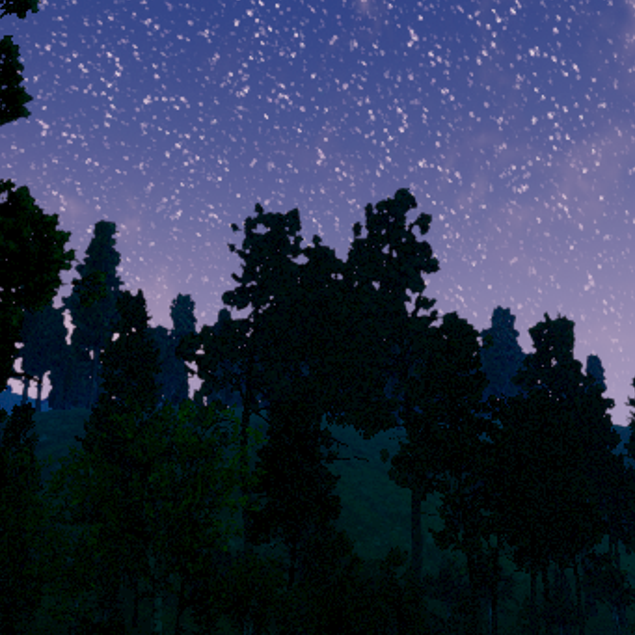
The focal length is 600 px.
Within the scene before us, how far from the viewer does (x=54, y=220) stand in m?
16.9

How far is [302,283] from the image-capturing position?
80.0m

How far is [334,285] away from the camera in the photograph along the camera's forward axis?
77.7 metres

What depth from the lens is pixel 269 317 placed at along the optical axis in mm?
74155

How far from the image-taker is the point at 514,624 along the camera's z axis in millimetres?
84440

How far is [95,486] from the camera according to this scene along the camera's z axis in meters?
40.0

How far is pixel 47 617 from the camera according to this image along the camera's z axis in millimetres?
69894
